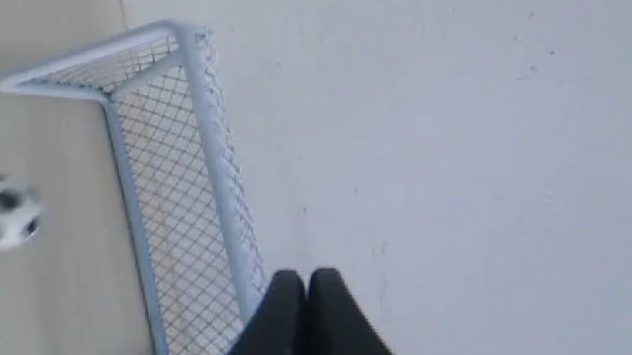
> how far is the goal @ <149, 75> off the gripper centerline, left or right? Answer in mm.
To be in line with the goal @ <149, 75>, the fingertips should slide 95 mm to the left.
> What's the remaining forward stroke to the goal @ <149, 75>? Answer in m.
The fingertips would come level with the goal @ <149, 75> after a forward move of 0.262 m.
